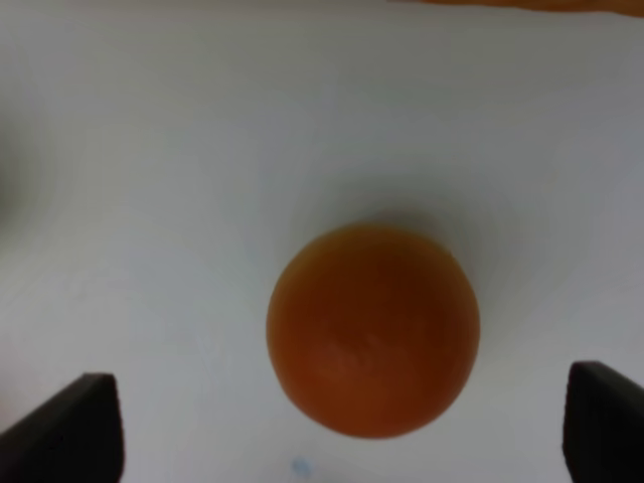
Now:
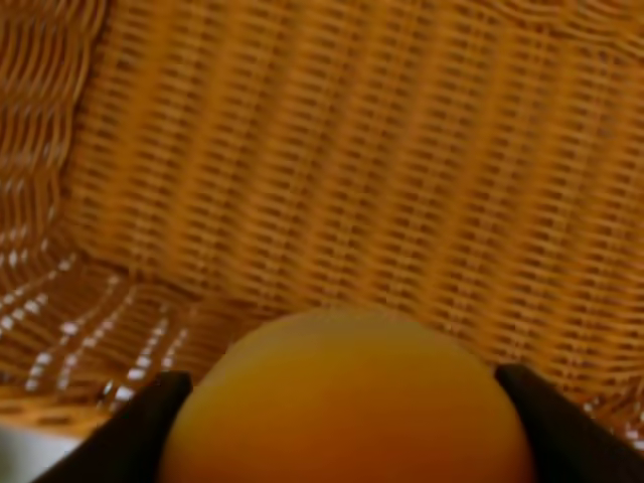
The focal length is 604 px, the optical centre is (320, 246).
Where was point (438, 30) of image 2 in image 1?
out of view
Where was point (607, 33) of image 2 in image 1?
out of view
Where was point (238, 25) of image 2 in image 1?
out of view
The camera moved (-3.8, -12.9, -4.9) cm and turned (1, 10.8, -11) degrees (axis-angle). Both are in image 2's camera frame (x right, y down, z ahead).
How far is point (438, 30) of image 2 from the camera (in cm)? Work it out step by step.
Match in image 1: out of view, so can't triangulate
Estimated depth ≈ 23.7 cm
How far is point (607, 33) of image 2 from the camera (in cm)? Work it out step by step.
Match in image 1: out of view, so can't triangulate
Estimated depth ≈ 23.0 cm
